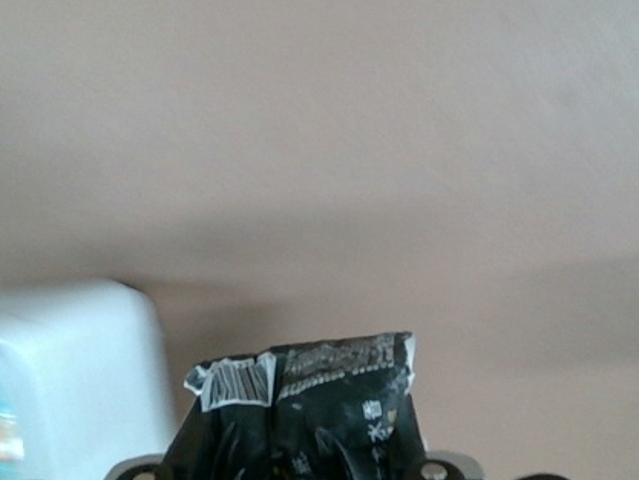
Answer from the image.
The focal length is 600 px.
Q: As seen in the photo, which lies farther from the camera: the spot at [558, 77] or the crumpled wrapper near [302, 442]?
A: The spot at [558, 77].
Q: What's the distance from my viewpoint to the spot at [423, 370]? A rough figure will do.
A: 0.31m.
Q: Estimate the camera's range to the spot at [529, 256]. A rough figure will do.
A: 0.30m.
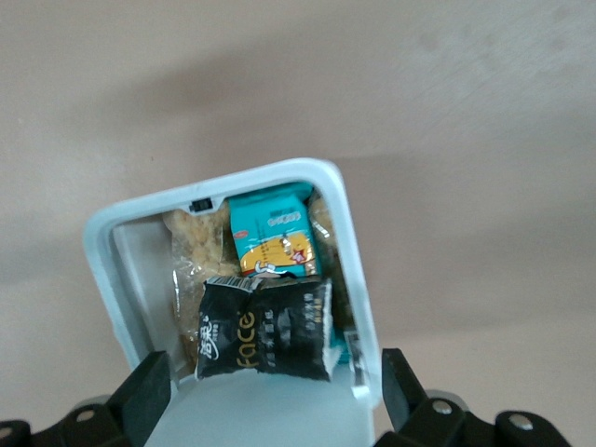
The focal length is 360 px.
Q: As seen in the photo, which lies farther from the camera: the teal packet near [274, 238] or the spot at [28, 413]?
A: The spot at [28, 413].
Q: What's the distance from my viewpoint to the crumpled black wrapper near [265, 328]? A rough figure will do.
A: 0.19m.
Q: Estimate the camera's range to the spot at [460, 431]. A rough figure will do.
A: 0.10m.
